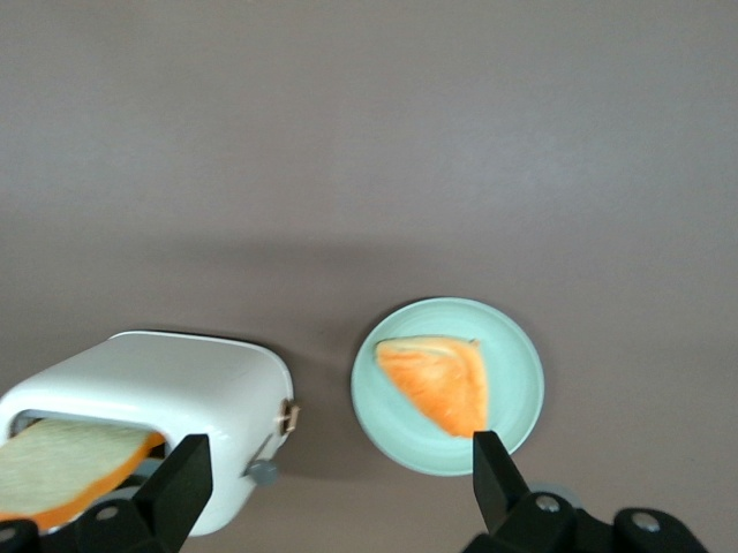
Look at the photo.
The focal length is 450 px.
Seen from the camera, the green plate located at (406, 437) lies at a depth of 19.6 inches.
The toasted triangle located at (439, 373) is roughly 3.7 inches across.
